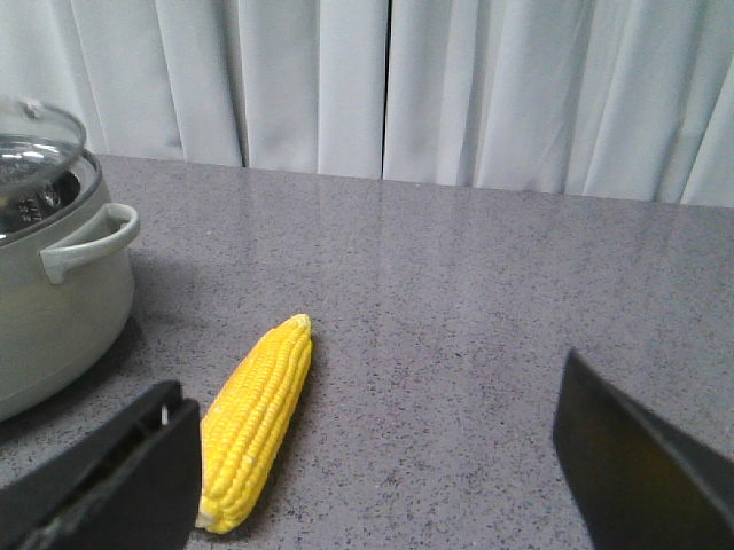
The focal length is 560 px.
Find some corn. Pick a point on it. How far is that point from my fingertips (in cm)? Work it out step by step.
Where the fingertips would meet: pixel (378, 416), depth ≈ 11.7 cm
Corn: pixel (246, 421), depth ≈ 33.2 cm
Ahead = object depth - fingertip depth = 33.2 - 11.7 = 21.5 cm
Right of the fingertips ≈ -7.2 cm
Down from the fingertips ≈ 6.1 cm
Distance = √(ahead² + right² + down²) = √(21.5² + (-7.2)² + 6.1²) = 23.5 cm
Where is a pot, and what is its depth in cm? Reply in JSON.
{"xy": [67, 283], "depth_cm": 36.3}
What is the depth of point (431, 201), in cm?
72.0
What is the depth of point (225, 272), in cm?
56.1
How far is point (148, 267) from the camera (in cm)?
56.3
